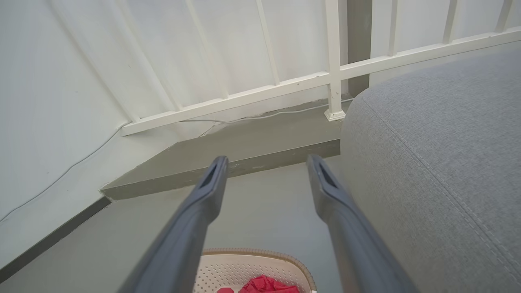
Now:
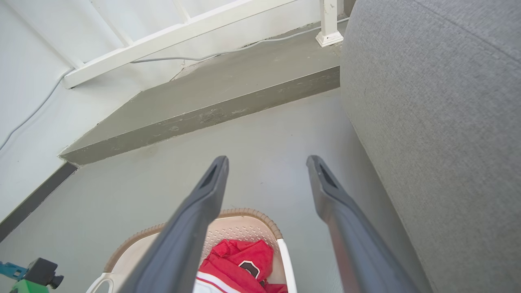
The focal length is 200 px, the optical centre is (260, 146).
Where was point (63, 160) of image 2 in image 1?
[102, 194]
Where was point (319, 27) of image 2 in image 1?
[327, 104]
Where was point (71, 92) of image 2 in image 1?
[124, 139]
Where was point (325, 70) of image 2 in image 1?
[331, 141]
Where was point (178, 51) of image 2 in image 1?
[212, 113]
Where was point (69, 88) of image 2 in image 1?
[123, 135]
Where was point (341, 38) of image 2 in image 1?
[344, 115]
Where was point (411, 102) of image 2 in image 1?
[379, 181]
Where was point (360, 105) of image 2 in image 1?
[353, 175]
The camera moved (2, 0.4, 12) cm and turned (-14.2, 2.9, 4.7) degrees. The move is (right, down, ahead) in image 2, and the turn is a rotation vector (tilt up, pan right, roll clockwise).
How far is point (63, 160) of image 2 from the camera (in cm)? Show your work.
In image 1: (102, 194)
Lens distortion: too large to triangulate
Depth ≈ 70.6 cm
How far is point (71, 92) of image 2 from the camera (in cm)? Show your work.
In image 1: (124, 139)
Lens distortion: too large to triangulate
Depth ≈ 64.8 cm
